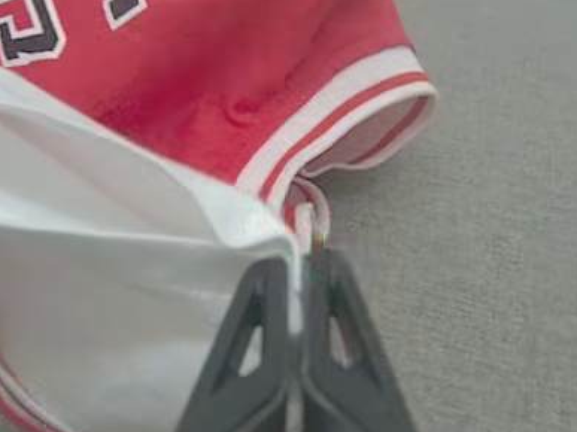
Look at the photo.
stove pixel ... No stove in this image
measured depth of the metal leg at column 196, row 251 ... Metal leg not visible
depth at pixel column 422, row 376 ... 207 millimetres
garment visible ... 1
